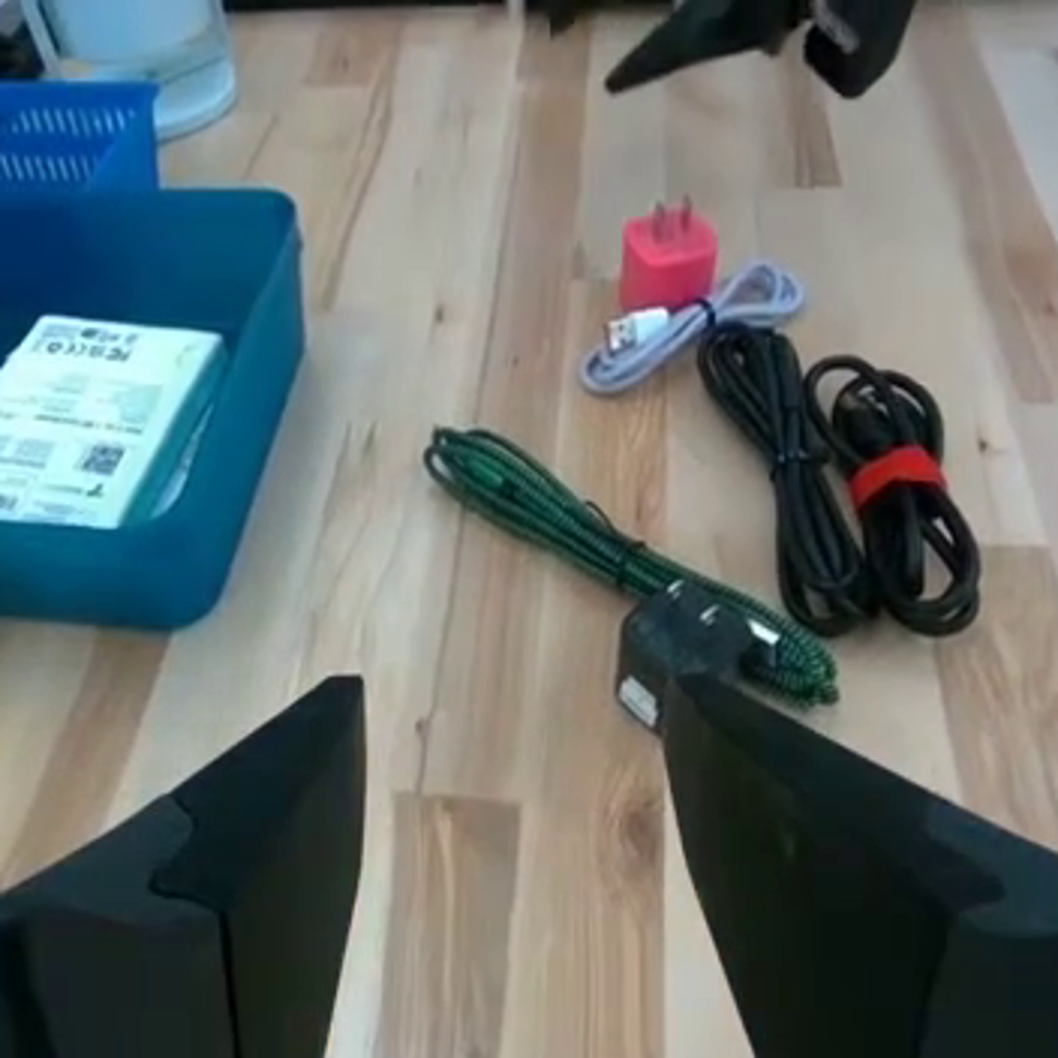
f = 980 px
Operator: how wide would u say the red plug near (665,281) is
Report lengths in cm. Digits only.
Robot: 4
